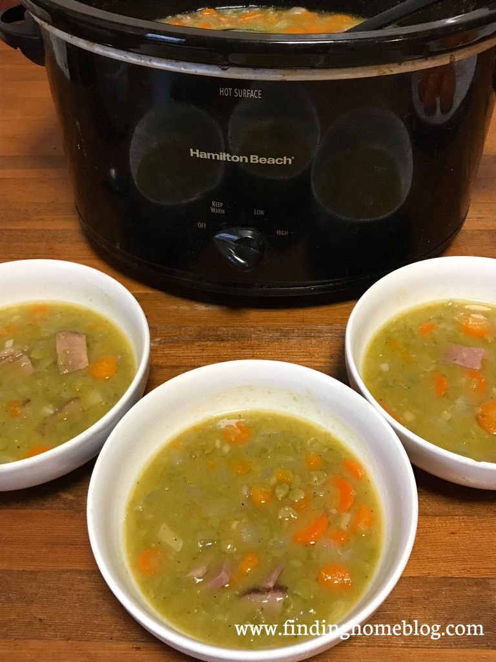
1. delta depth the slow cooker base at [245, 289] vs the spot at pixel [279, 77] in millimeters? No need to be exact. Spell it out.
One hundred sixteen millimetres
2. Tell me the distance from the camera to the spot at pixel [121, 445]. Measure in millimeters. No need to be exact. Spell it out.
Five hundred thirty-one millimetres
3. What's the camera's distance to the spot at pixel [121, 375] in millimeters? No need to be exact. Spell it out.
Six hundred one millimetres
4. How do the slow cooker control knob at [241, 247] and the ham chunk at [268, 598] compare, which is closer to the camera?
The ham chunk
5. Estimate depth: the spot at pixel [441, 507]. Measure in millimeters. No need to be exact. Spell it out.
Five hundred fifty-seven millimetres
